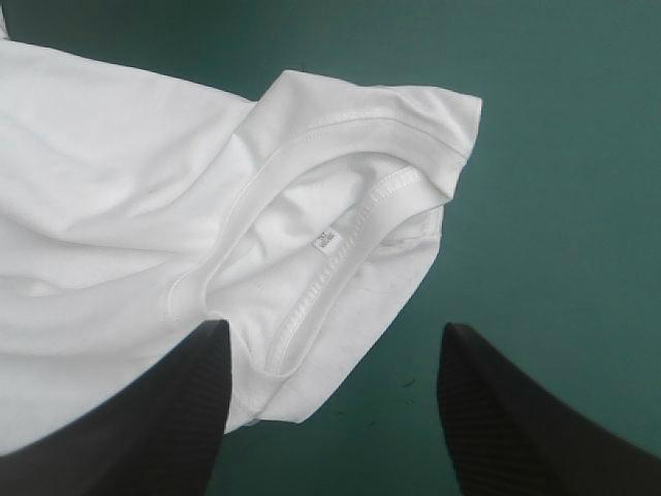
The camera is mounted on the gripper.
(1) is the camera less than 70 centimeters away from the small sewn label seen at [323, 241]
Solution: Yes
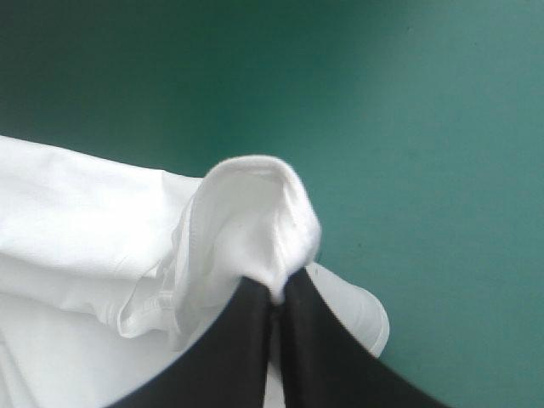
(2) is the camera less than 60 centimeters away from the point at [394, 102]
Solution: Yes
